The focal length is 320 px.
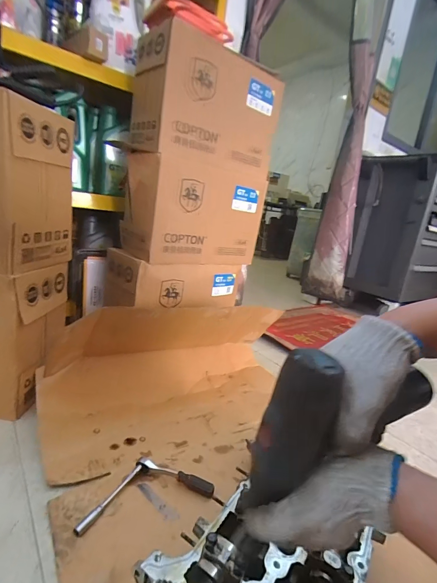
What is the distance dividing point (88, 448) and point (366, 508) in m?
0.561

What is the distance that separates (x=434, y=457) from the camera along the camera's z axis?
770mm

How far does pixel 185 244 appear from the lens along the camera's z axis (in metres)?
1.050

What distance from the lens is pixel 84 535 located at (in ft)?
1.547

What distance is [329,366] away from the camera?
0.807ft

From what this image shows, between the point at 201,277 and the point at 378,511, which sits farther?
the point at 201,277

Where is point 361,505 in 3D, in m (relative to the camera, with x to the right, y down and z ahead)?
(0.111, 0.165, 0.245)

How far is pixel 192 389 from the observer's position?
2.918 feet

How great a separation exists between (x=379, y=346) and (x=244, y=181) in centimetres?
96.3

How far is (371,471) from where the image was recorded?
0.822 feet

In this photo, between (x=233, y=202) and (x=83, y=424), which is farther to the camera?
(x=233, y=202)

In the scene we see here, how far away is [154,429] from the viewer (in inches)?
28.48

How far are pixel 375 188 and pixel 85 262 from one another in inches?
68.88

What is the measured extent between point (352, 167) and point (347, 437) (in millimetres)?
2000

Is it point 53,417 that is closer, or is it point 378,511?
point 378,511

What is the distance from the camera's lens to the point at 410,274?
76.32 inches

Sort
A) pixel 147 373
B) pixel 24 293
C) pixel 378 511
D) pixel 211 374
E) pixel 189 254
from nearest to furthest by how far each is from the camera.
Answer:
pixel 378 511 < pixel 24 293 < pixel 147 373 < pixel 211 374 < pixel 189 254

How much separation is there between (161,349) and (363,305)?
173.2cm

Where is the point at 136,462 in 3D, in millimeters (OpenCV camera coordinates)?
(-156, 326, 602)

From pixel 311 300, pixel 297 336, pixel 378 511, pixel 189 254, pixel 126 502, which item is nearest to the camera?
pixel 378 511

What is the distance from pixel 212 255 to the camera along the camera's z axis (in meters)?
1.141

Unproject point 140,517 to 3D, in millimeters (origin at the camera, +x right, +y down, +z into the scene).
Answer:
(-125, 363, 507)

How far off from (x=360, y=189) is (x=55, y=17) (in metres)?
1.720
